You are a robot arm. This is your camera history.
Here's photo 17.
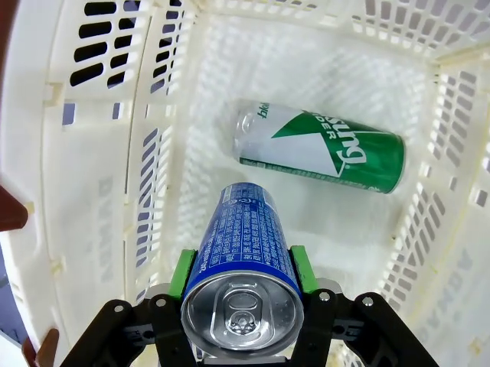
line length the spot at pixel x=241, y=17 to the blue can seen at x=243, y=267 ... 22.0 cm
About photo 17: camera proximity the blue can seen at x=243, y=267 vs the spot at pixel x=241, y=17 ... the blue can seen at x=243, y=267
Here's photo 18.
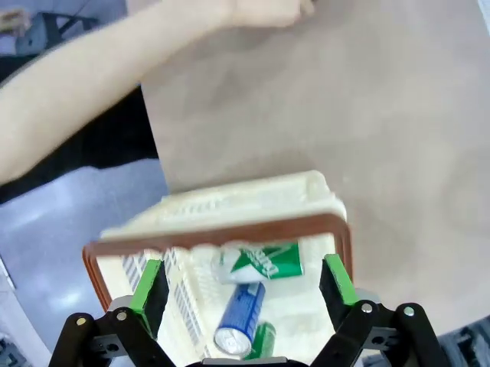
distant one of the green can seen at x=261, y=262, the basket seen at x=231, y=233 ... the green can
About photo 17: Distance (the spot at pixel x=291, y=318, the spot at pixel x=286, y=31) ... 22.7 cm
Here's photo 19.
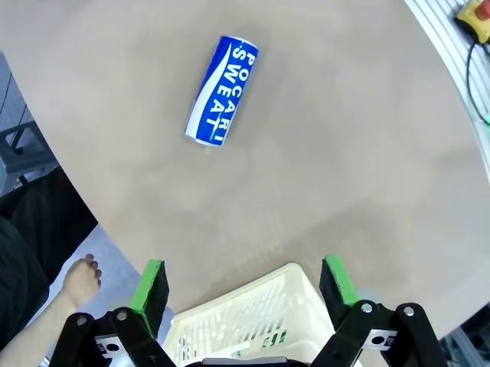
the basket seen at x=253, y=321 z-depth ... 33.2 cm
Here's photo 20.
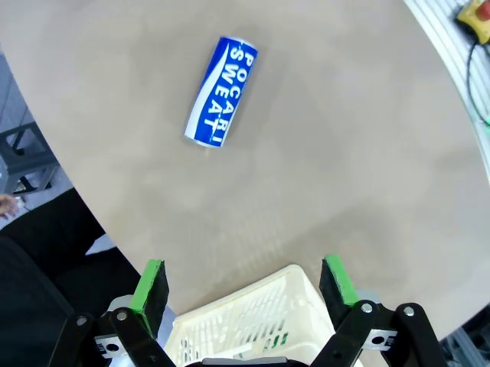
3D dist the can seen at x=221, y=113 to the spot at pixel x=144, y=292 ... 24.7 cm
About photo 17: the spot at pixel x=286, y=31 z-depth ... 22.0 cm
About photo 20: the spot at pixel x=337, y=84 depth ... 33.6 cm
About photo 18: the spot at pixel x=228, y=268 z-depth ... 39.2 cm
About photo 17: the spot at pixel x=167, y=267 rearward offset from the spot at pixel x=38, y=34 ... 23.1 cm
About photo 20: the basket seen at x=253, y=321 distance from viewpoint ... 33.5 cm
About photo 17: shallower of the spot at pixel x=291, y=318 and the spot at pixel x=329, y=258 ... the spot at pixel x=291, y=318
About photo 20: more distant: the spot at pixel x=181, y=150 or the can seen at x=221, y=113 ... the spot at pixel x=181, y=150
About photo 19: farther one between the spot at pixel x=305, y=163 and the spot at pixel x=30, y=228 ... the spot at pixel x=30, y=228
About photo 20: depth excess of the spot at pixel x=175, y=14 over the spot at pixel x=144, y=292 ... 21.8 cm
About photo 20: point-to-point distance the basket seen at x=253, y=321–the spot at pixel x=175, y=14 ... 42.8 cm
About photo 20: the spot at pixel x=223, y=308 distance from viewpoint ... 40.6 cm
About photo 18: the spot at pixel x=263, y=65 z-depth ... 36.2 cm
